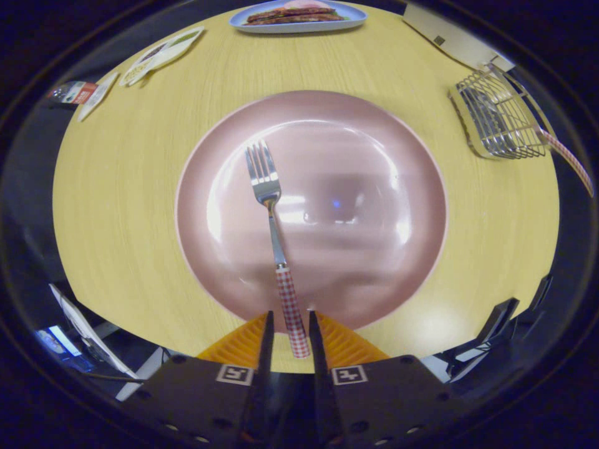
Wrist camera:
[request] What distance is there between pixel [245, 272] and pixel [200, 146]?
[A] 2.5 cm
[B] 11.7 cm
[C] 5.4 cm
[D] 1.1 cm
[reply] B
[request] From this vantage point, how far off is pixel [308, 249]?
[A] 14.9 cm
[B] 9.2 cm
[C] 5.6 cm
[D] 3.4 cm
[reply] A
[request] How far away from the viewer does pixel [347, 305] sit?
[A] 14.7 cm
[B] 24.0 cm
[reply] A
